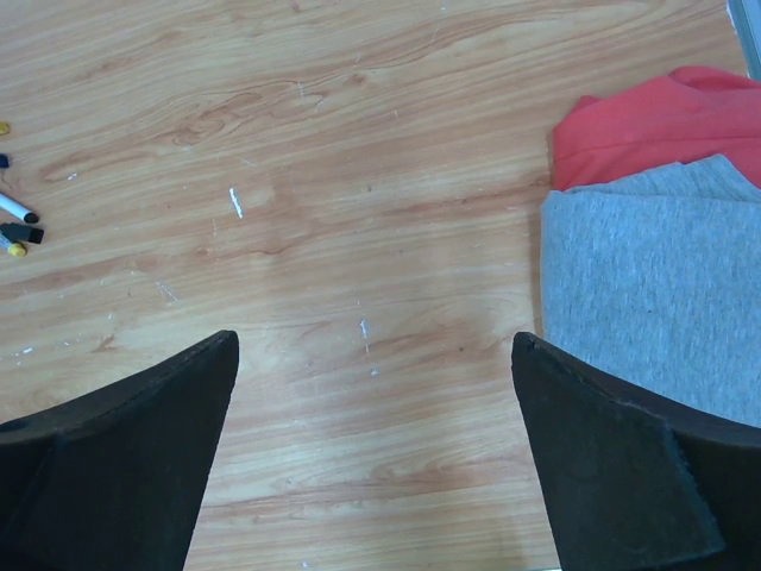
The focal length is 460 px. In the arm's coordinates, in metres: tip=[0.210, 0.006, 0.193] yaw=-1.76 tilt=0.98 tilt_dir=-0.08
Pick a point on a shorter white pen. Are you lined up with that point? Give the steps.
Shorter white pen: pixel (27, 214)
Spot straight below the gripper: (409, 337)
Gap right in the image ≈ -0.323 m
Gap up in the image ≈ 0.100 m
Image right, in the arm's axes = (cos(yaw), sin(yaw)) = (cos(-1.76), sin(-1.76)) = (-0.188, -0.982)
Image up, in the arm's axes = (-sin(yaw), cos(yaw)) = (0.982, -0.188)
Move = gap right × image right + gap up × image up = -0.323 × (-0.188, -0.982) + 0.100 × (0.982, -0.188) = (0.159, 0.298) m
Goal = tip + move = (0.210, 0.006) + (0.159, 0.298) = (0.369, 0.304) m
Length of the move = √(0.159² + 0.298²) = 0.338 m
Lined up (within 0.02 m)? 0.338 ≥ 0.02, so no
